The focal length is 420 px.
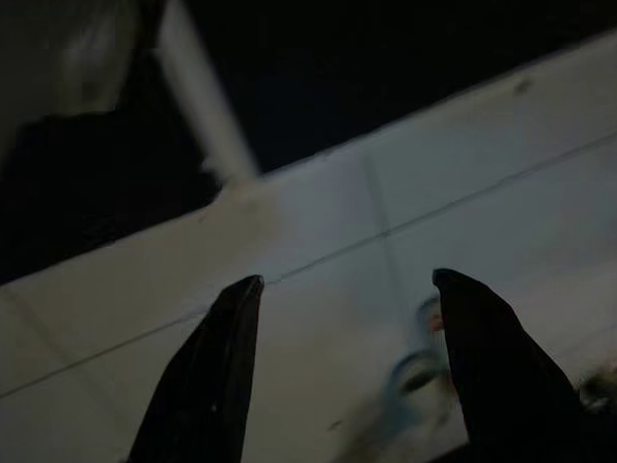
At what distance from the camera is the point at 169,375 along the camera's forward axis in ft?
0.25

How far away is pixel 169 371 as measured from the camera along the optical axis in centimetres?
7.8

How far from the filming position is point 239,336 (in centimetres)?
8.5

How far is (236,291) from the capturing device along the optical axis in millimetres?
97
